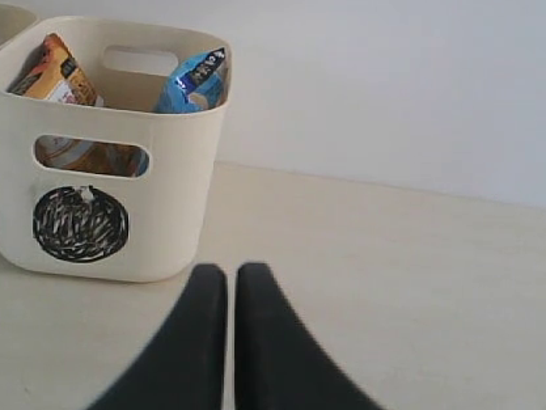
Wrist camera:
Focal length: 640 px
(1) From where this photo was taken, how far away is the spot at (143, 345), in inches?
Solution: 17.2in
(2) From where this photo was taken, how far away is the spot at (134, 87), in inches?
Solution: 25.5in
(3) From where this photo was taken, how far away is the spot at (269, 29), in inches?
Solution: 25.0in
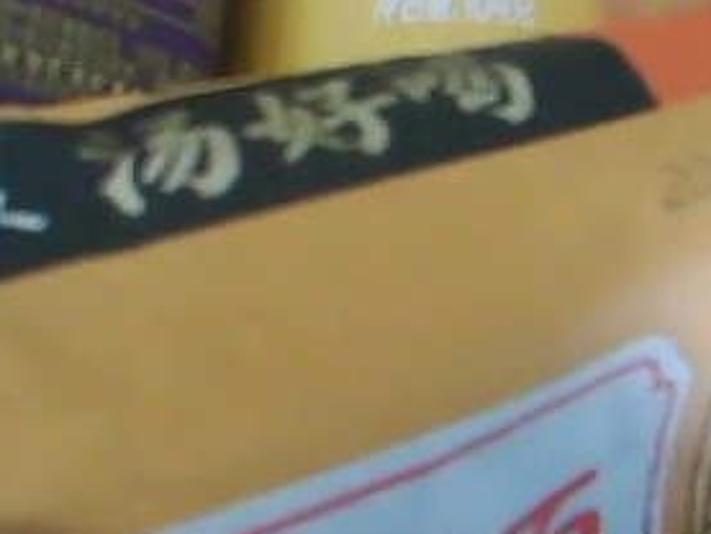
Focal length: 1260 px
(4) From where this photo was taken, how far away is the spot at (406, 139), in inches?
Solution: 3.2in
(5) From where this photo was taken, how far away is the spot at (573, 386), in inches?
Solution: 3.4in
(6) From where this photo was taken, how far away is the spot at (255, 309), in inches?
Solution: 2.9in
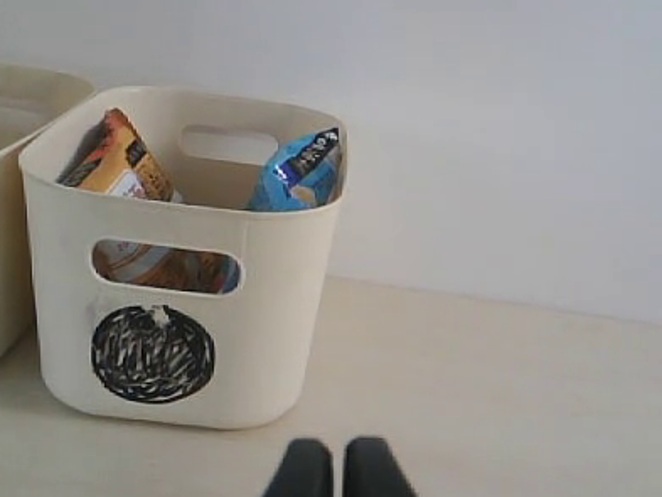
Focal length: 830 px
(7) From where this photo was taken, how far away is the spot at (150, 251), in inches?
Solution: 19.4in
(8) From where this photo was taken, how far away is the spot at (234, 349), in inches?
Solution: 18.0in
(9) From where this photo was taken, how far away is the spot at (452, 260), in inches?
Solution: 27.3in
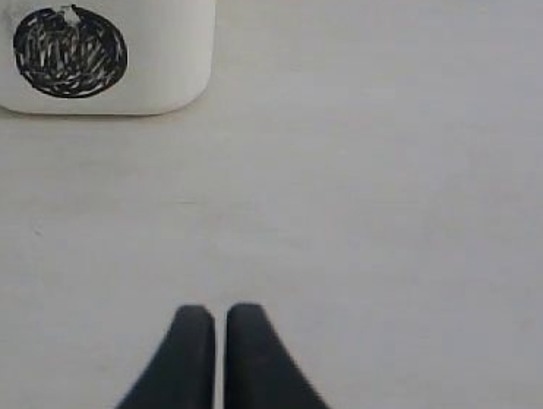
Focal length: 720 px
(10) From where this photo was taken, how far away is the spot at (139, 43), in inches?
Solution: 16.7in
(11) From where this photo was taken, how far away is the spot at (422, 298), in inches?
Solution: 14.1in
(12) From where this photo was taken, how far away is the spot at (510, 198), in inches?
Solution: 16.6in
